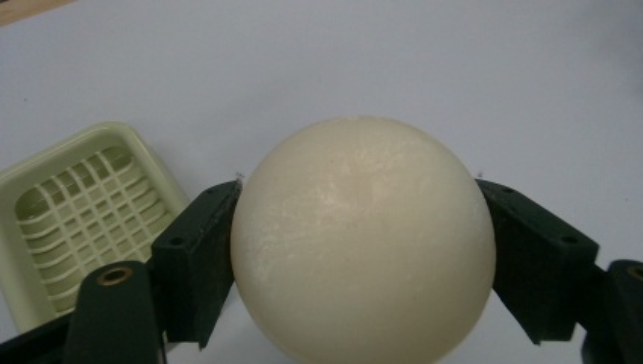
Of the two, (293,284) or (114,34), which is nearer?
(293,284)

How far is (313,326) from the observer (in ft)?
0.22

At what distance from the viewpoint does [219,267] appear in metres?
0.08

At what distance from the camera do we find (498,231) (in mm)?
83

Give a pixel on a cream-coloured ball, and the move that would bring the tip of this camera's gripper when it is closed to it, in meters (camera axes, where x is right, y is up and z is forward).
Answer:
(363,240), offset (-0.001, -0.005, -0.044)

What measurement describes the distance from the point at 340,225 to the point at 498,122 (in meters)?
0.21

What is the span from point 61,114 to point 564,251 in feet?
0.96

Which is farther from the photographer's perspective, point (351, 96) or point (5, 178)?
point (351, 96)

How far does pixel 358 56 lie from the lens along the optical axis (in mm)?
264

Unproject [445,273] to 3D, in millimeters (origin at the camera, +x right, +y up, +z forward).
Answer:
(26, -19, 70)

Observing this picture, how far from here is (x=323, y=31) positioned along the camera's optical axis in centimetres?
27.7

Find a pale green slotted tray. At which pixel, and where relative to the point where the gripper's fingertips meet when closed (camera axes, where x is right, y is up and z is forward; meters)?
(72, 217), offset (-0.148, -0.012, 0.068)

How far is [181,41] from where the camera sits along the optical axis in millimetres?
267

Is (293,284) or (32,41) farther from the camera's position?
(32,41)

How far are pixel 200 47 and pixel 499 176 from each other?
0.24 metres

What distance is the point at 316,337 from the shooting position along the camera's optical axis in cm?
6.8

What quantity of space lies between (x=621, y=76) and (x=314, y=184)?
0.32 m

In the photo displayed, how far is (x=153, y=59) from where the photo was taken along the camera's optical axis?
258 mm

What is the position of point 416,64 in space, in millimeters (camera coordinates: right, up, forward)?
(75, 94, 262)
